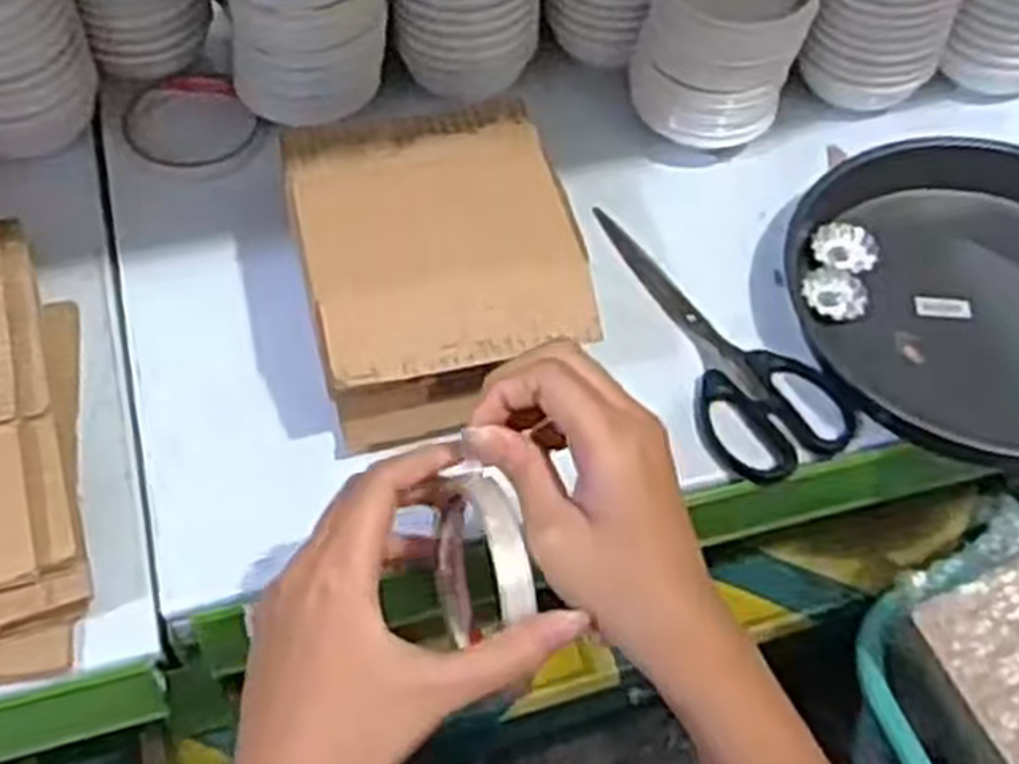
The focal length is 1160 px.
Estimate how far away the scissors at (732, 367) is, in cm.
62.7
